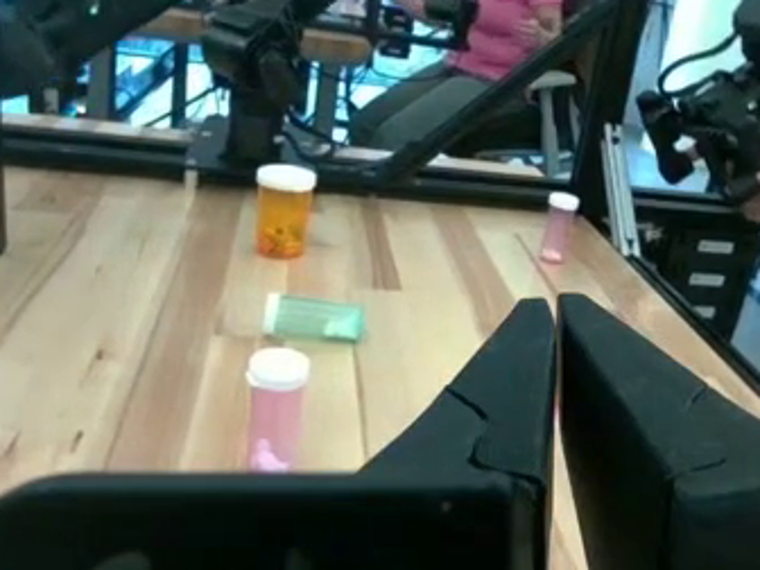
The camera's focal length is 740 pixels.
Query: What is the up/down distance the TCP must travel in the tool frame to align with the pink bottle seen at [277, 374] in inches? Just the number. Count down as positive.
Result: 5.1
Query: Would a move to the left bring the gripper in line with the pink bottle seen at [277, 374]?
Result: yes
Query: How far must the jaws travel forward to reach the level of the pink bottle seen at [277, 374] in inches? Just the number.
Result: 7.4
